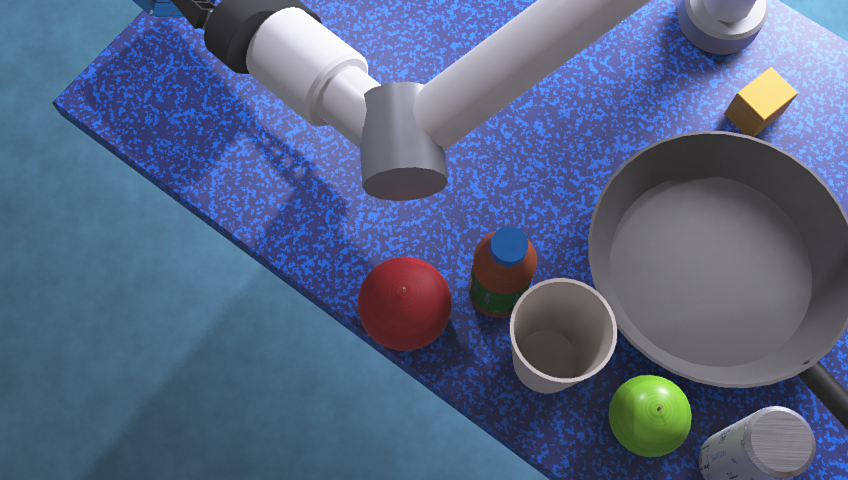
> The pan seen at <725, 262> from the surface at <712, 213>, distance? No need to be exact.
5 cm
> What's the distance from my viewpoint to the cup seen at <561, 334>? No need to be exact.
89 cm
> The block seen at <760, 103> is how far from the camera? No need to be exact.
92 cm
